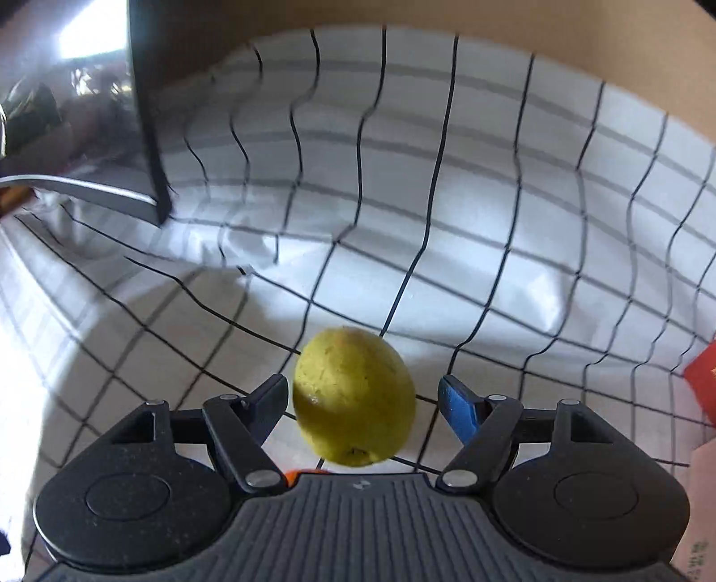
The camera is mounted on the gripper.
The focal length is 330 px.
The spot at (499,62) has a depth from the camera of 5.9 inches.
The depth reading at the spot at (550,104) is 6.0 inches.
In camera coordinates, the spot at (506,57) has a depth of 5.8 inches.
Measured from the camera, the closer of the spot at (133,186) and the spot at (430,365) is the spot at (133,186).
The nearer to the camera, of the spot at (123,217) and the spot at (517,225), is the spot at (517,225).
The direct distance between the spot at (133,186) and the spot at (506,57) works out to 8.9 inches.
